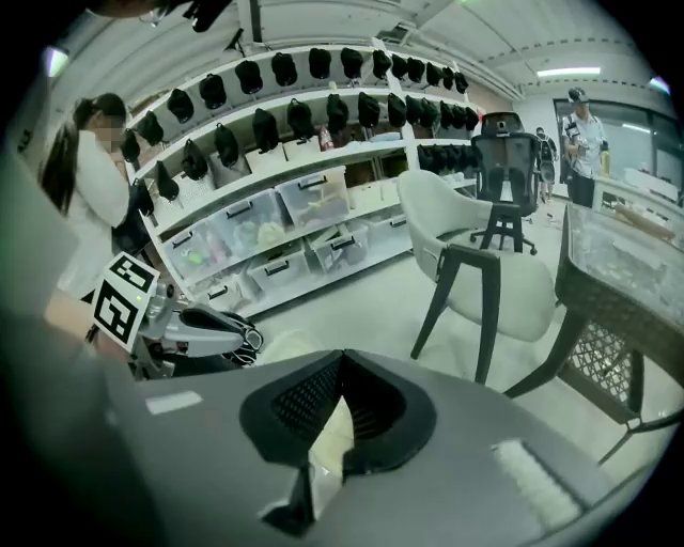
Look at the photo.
Of point [343, 162] and point [205, 296], the more distant from the viewpoint is point [343, 162].
In the real scene, point [306, 246] and point [343, 162] are separated by 80.9cm, point to point.
In this image, the depth of point [441, 264] is roughly 34.7cm.
